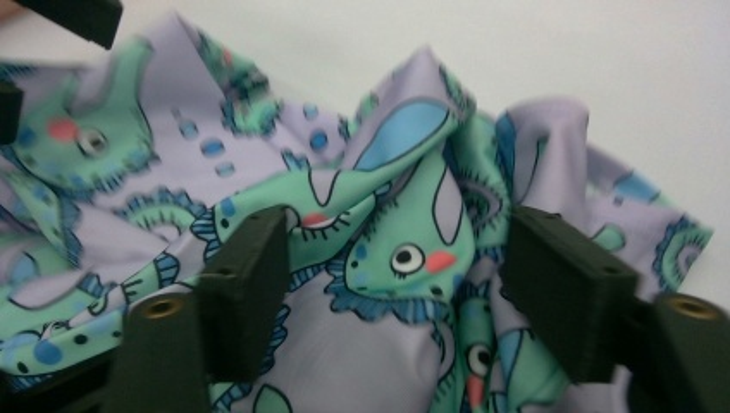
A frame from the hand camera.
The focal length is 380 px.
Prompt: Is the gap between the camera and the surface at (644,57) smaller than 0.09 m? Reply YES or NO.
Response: NO

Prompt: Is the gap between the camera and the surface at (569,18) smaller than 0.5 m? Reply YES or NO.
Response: YES

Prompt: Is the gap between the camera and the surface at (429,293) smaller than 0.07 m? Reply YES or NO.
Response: NO

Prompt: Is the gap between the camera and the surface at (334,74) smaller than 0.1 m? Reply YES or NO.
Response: NO

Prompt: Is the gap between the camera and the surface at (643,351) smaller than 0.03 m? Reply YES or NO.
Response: NO

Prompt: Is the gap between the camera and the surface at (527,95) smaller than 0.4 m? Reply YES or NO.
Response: YES

